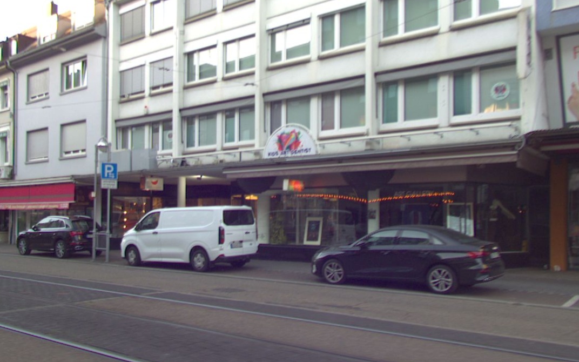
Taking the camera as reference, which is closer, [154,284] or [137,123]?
[154,284]

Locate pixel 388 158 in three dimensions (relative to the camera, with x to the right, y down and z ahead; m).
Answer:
(2.73, -0.59, 15.56)

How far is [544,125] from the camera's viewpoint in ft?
51.3

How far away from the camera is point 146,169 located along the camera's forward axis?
901 inches

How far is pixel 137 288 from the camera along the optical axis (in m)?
10.8

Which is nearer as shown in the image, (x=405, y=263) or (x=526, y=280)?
(x=405, y=263)

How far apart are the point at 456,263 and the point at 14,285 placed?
9387mm

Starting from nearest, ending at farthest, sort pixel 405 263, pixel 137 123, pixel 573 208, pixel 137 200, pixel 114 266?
1. pixel 405 263
2. pixel 573 208
3. pixel 114 266
4. pixel 137 123
5. pixel 137 200

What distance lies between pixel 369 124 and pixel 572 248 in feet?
22.1

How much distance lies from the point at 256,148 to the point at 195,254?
5409 millimetres

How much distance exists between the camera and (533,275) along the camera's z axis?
15.1 m

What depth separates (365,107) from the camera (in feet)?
58.1

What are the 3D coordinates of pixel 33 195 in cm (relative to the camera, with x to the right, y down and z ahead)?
(-1312, 69, 2630)

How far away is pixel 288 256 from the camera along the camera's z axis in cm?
1890

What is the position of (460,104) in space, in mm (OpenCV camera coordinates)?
(4959, -2183, 16691)

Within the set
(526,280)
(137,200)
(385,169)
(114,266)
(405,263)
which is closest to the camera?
(405,263)

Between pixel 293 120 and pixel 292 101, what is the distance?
0.65m

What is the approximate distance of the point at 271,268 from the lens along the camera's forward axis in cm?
1712

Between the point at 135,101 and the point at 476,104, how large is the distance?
15.3 meters

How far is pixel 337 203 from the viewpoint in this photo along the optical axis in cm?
2466

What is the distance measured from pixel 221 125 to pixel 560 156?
11833mm

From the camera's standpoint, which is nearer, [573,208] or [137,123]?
[573,208]

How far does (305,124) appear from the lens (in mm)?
19739
